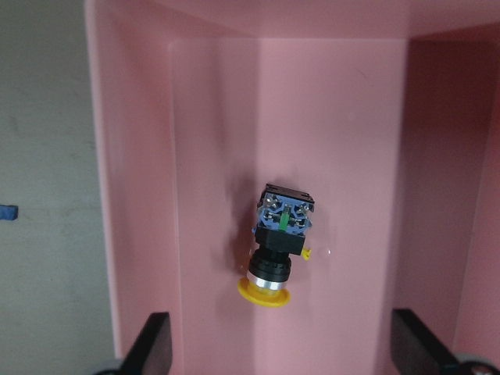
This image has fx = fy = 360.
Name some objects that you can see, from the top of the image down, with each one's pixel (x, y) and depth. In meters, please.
1. pink plastic bin: [386, 112], 0.227 m
2. blue tape piece: [7, 212], 0.256 m

